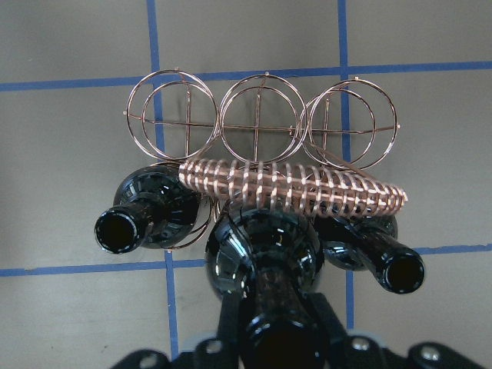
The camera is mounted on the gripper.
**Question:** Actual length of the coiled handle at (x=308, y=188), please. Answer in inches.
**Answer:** Estimated 3.7 in.

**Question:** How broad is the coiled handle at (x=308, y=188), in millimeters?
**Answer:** About 18 mm, judging by the image.

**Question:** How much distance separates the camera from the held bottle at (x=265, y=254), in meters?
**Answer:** Its depth is about 0.182 m.

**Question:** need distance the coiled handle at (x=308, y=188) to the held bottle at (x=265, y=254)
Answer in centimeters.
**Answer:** About 5.9 cm, straight-line.

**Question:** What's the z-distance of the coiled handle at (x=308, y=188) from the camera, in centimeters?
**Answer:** About 13.6 cm.

